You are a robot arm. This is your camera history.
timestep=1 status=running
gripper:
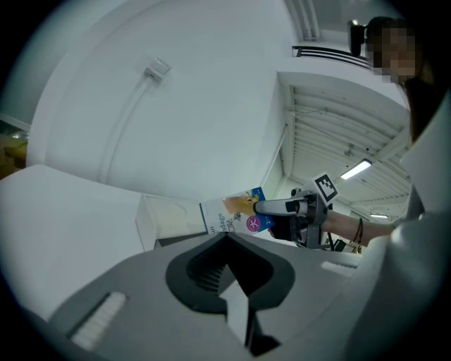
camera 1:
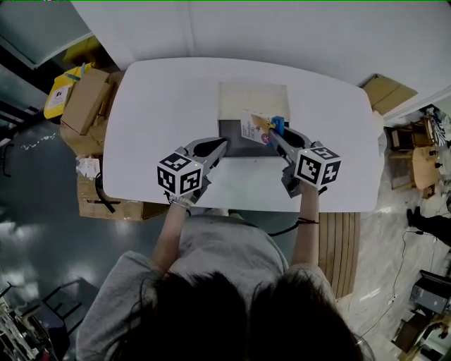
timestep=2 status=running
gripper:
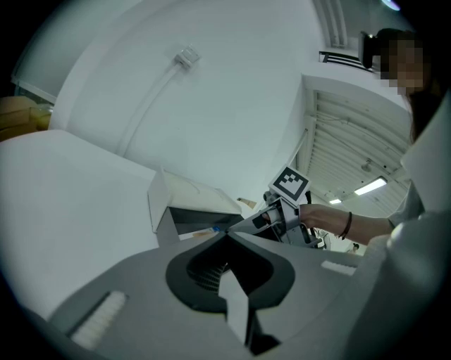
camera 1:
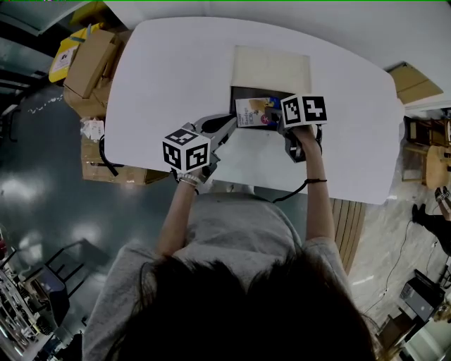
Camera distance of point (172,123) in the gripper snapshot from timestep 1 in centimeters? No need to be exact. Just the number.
44
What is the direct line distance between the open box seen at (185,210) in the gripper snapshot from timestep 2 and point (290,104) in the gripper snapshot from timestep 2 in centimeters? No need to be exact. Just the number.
144
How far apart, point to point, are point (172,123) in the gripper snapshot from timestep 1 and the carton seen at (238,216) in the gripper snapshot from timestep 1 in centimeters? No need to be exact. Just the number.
50
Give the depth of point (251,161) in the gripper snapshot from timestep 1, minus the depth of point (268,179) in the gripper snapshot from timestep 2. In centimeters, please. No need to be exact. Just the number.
-26
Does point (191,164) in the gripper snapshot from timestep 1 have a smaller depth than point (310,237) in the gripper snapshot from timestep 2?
No
